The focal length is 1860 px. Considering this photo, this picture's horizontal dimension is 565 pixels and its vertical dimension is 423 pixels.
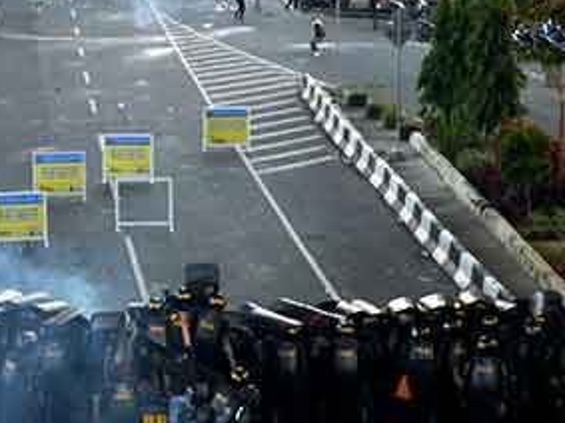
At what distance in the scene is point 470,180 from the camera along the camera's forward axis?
3609 centimetres

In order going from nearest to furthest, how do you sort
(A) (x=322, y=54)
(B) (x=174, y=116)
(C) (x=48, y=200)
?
(C) (x=48, y=200) → (B) (x=174, y=116) → (A) (x=322, y=54)

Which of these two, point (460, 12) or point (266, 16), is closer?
point (460, 12)

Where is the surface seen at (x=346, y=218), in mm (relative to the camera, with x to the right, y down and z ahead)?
(1156, 131, 34332)

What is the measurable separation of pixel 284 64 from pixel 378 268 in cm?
2285

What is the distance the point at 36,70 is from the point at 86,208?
17.6m

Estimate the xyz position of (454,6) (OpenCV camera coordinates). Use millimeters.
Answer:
(3509, -4210, 39183)

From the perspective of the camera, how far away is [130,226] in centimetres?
3301

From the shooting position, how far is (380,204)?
117 ft

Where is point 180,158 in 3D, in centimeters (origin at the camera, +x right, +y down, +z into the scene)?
(-216, -113, 3969)

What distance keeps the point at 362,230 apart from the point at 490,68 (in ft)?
22.5

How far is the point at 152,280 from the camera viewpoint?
96.2 feet

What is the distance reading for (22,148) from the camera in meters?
40.6

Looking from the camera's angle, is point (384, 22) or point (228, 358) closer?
point (228, 358)

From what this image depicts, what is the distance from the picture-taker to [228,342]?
22169 mm

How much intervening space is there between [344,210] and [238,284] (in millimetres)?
6236

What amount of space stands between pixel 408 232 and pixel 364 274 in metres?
3.27

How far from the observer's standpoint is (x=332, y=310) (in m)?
22.9

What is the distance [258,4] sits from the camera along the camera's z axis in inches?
2603

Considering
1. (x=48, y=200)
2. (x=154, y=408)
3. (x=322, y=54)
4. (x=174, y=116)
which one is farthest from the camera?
(x=322, y=54)

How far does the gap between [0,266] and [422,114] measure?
1404 cm

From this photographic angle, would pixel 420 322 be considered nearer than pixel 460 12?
Yes

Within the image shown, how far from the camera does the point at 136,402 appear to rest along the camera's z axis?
20.1 metres
